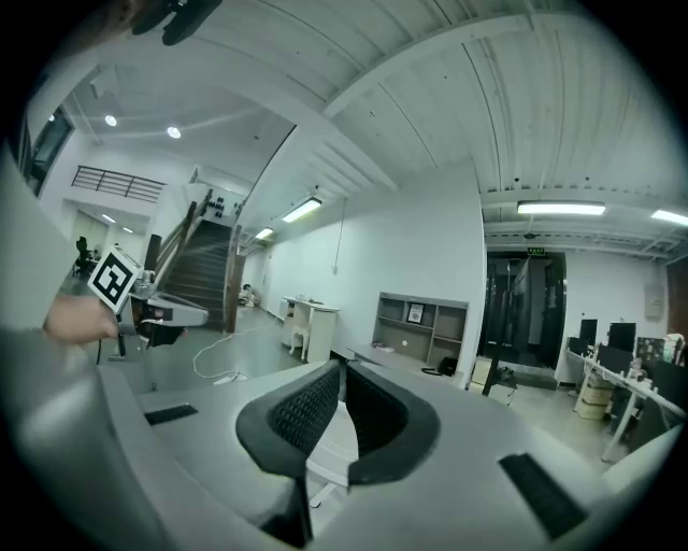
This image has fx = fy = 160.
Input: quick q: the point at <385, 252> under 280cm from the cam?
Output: Yep
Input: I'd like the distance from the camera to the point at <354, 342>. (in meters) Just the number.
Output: 2.05
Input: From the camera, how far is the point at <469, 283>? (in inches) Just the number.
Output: 48
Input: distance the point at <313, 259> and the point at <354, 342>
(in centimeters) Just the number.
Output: 180
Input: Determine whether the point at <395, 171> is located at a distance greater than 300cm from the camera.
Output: Nope
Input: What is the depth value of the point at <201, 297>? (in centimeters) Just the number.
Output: 235
